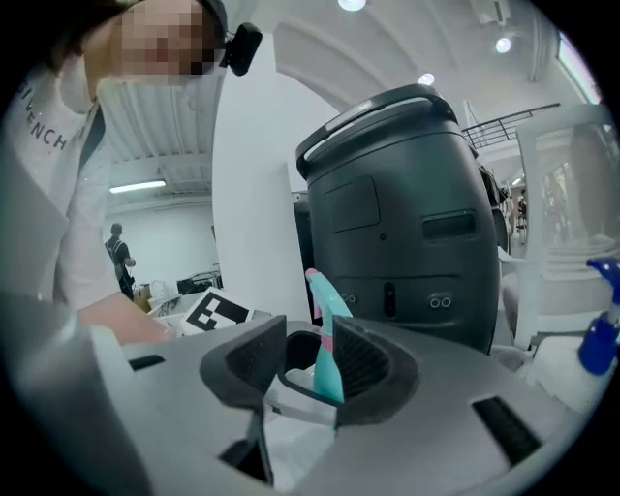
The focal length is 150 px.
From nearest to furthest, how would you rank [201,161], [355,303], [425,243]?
1. [425,243]
2. [355,303]
3. [201,161]

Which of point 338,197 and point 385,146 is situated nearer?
point 385,146

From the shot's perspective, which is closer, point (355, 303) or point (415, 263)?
point (415, 263)

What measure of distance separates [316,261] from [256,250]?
0.672 ft

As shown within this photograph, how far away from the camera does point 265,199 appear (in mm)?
414

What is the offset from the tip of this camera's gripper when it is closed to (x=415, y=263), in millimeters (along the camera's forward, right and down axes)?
(168, 235, -14)

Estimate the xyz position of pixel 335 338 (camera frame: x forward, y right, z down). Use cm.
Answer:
(9.1, 1.8, 6.4)

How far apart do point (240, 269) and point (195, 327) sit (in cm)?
28.0

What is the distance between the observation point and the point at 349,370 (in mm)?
75

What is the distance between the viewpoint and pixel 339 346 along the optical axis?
0.284 feet

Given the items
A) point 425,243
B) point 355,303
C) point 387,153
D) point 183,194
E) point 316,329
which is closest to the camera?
point 316,329

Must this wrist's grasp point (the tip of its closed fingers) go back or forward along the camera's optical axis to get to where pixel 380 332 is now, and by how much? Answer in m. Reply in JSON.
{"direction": "back", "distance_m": 0.041}

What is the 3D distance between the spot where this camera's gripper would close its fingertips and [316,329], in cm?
11.6

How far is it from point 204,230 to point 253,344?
387.3 centimetres

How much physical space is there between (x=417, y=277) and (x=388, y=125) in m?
0.368

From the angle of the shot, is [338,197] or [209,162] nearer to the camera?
[338,197]

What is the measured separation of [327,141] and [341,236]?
29.4 centimetres

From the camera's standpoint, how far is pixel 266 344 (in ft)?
0.243

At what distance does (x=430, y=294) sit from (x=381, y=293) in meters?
0.115

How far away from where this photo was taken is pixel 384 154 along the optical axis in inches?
11.56

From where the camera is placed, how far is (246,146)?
0.382 meters

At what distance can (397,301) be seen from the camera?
0.997 feet

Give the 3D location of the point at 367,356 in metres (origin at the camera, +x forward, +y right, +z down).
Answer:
(0.063, 0.031, 0.059)

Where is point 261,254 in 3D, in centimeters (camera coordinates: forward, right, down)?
(39.8, -13.5, 2.3)

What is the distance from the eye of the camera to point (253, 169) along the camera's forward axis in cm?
39.4

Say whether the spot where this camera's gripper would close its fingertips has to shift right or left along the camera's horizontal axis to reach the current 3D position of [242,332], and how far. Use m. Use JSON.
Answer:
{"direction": "left", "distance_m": 0.027}

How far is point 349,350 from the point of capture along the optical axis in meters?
0.077
